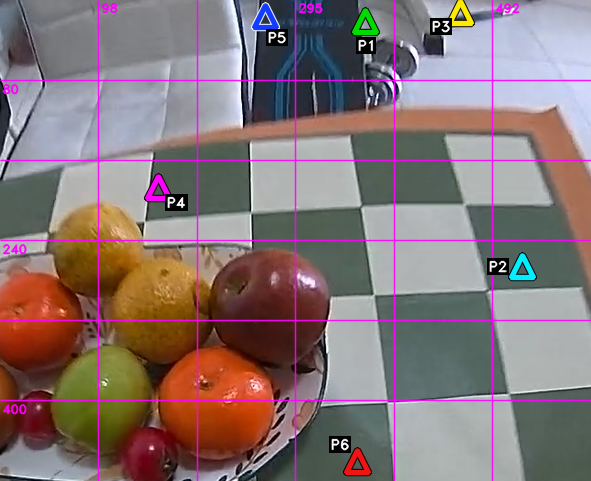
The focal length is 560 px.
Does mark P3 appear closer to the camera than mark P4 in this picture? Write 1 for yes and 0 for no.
0
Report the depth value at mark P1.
189.2 centimetres
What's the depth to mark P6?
30.8 centimetres
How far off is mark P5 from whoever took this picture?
157.2 centimetres
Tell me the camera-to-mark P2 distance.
38.5 centimetres
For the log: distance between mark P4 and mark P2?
28.2 centimetres
